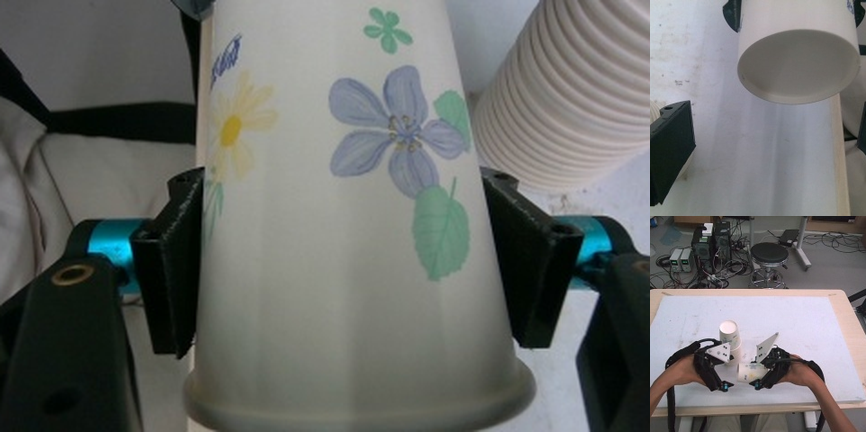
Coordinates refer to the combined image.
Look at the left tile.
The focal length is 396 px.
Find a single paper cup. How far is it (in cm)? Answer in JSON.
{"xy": [349, 222], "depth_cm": 5.5}
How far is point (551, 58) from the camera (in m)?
0.14
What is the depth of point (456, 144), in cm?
6.3
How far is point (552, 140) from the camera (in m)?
0.16
